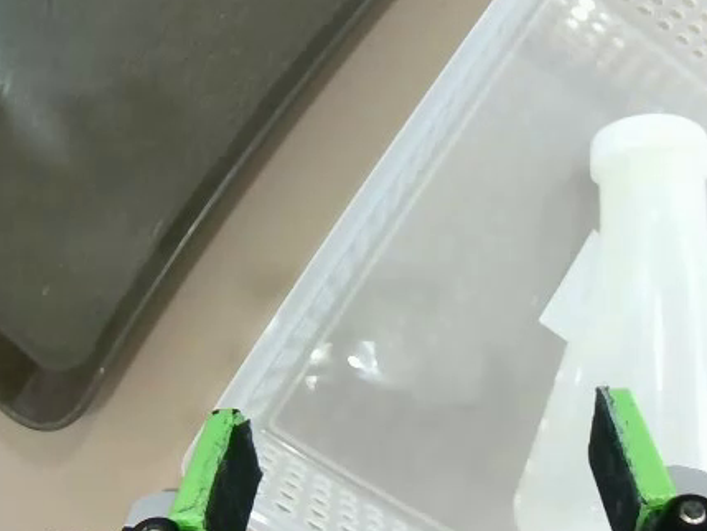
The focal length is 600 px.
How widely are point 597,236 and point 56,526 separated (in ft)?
0.94

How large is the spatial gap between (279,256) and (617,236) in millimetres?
139

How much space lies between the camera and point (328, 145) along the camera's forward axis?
0.26 meters

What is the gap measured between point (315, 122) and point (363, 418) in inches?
5.09

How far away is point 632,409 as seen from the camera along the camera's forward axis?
0.12 meters

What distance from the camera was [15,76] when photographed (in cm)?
25.4

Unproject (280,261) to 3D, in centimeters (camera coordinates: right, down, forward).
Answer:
(-3.1, -0.2, 25.3)

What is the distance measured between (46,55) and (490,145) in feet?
0.72

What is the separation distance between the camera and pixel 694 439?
181 mm

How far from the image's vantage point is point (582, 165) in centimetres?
26.1

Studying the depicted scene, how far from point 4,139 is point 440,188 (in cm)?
20.9

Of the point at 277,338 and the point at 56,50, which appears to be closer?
the point at 277,338

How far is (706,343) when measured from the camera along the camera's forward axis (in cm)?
19.2

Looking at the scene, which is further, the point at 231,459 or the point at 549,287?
the point at 549,287

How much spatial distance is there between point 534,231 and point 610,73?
0.09 m

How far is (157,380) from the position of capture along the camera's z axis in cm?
24.7

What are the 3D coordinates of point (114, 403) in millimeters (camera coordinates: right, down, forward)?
(-106, 60, 246)

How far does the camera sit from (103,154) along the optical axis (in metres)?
0.25

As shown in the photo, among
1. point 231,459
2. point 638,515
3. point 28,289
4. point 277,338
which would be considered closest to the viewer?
point 638,515

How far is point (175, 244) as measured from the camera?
0.25 meters

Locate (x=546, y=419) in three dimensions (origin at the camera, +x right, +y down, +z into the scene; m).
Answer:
(0.072, 0.058, 0.212)

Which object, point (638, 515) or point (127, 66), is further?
point (127, 66)

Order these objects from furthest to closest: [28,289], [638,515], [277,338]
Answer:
[28,289] → [277,338] → [638,515]
